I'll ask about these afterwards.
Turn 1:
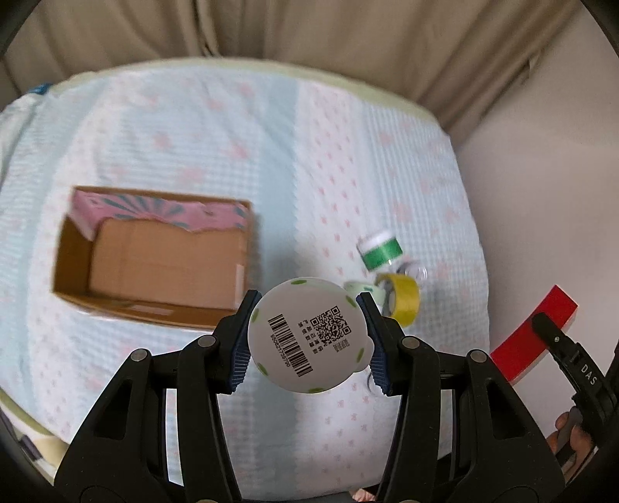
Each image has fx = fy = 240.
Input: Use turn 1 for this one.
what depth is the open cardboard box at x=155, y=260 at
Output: 13.2 inches
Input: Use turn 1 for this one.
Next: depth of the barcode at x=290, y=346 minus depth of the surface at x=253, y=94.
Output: -16.3 inches
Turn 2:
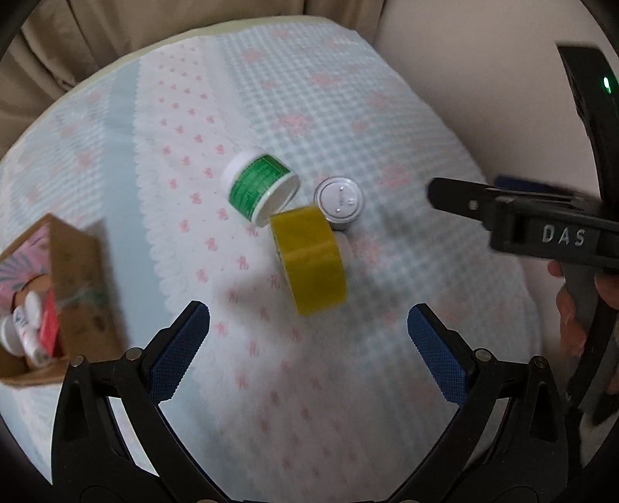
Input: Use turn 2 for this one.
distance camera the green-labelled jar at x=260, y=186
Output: 8.3 inches
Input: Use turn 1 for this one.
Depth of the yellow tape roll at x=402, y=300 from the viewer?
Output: 13.1 inches
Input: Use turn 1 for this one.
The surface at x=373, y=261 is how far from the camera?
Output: 15.5 inches
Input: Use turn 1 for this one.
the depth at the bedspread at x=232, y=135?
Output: 17.4 inches
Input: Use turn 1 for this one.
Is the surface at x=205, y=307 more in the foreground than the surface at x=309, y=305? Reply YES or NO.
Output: NO
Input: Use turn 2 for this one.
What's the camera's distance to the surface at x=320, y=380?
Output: 8.5 inches
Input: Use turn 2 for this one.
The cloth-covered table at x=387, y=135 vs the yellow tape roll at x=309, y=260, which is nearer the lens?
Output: The yellow tape roll
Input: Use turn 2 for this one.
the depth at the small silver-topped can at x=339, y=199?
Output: 9.4 inches
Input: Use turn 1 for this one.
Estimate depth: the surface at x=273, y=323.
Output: 3.0 inches
